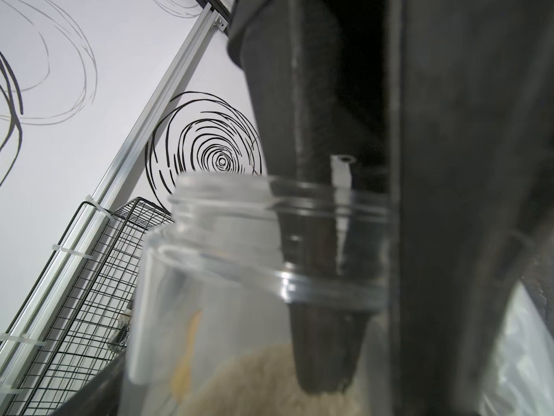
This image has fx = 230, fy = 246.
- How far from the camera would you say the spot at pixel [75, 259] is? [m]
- 0.313 m
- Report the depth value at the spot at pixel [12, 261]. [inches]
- 11.4 in
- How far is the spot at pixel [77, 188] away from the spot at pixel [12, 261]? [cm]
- 12.3 cm
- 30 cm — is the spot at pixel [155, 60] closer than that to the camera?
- no
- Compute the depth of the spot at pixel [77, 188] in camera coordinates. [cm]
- 35.1 cm
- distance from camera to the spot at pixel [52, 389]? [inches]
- 11.2 in
